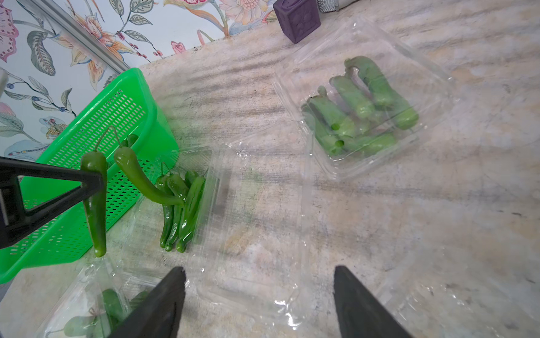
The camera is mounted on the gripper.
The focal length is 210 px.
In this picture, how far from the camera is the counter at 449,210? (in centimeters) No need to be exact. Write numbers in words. Twenty centimetres.
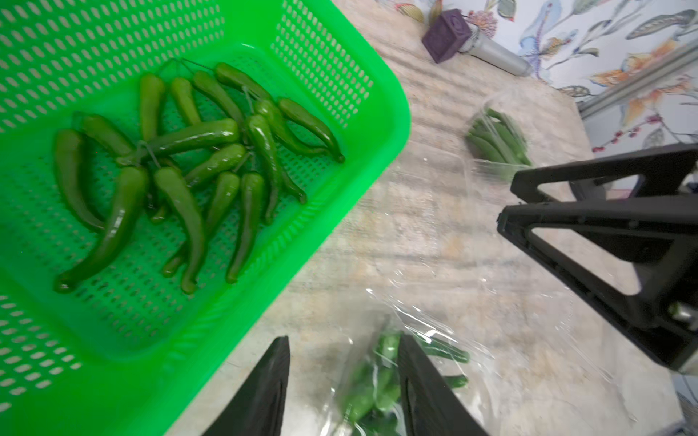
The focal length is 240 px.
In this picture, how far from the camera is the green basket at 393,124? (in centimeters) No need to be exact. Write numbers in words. Twenty-six centimetres.
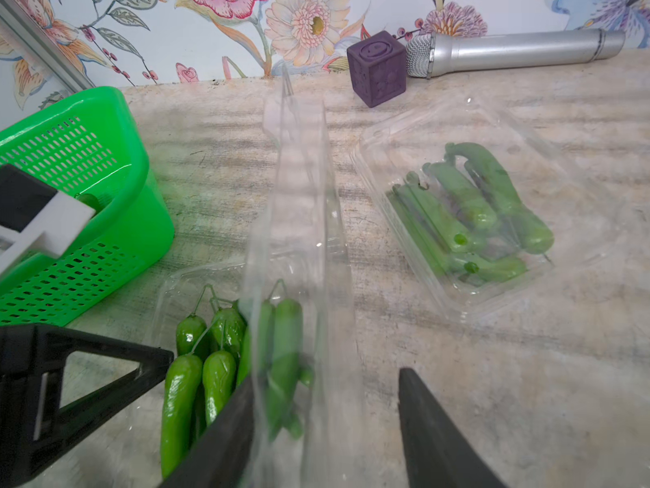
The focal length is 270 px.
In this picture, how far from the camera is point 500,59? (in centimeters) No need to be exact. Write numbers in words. Thirty-three centimetres.
